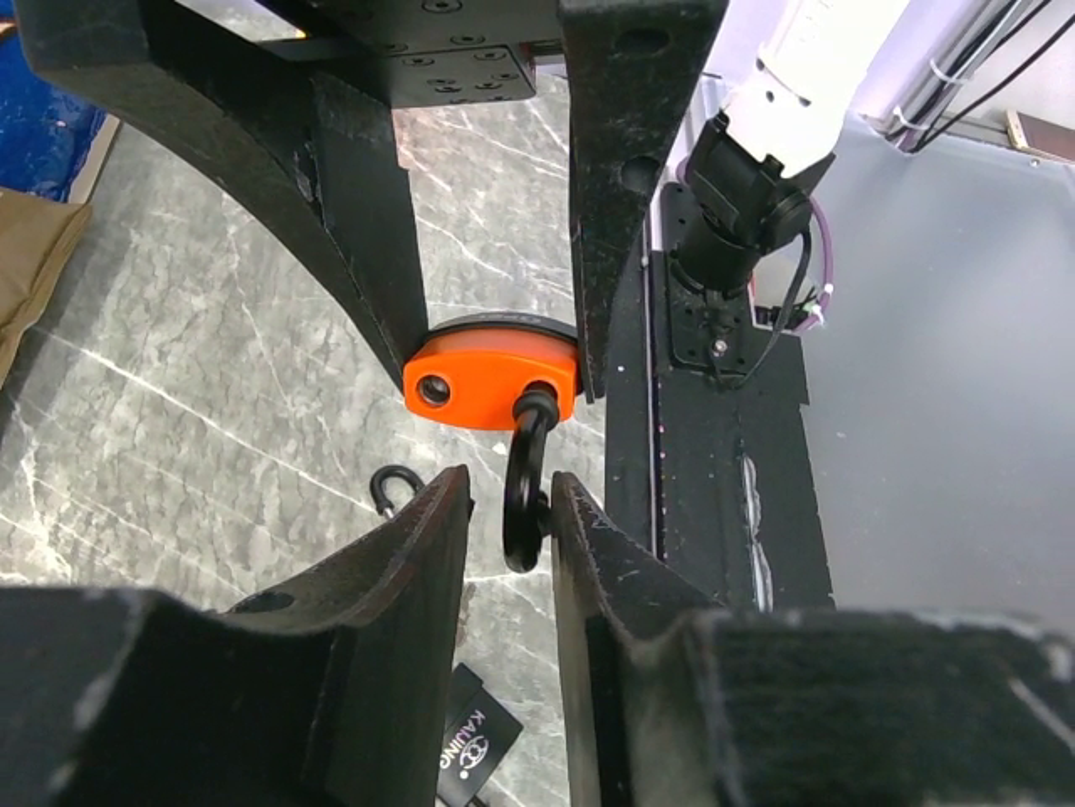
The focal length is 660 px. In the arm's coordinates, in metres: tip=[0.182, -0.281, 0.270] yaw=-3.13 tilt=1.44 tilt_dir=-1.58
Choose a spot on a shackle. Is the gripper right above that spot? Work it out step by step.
Shackle: pixel (526, 488)
Where the gripper would land: (509, 485)
Offset right in the picture ≈ 0.001 m
Offset up in the picture ≈ -0.011 m
Picture right, in the arm's axes = (cos(yaw), sin(yaw)) = (cos(-3.13), sin(-3.13)) = (-1.000, -0.012)
Picture up, in the arm's axes = (-sin(yaw), cos(yaw)) = (0.012, -1.000)
Move = offset right × picture right + offset up × picture up = 0.001 × (-1.000, -0.012) + (-0.011) × (0.012, -1.000) = (-0.001, 0.011) m
New position = tip + move = (0.182, -0.281) + (-0.001, 0.011) = (0.181, -0.270) m
Distance to move = √((-0.001)² + 0.011²) = 0.011 m
Lined up (within 0.02 m)? 0.011 < 0.02, so yes
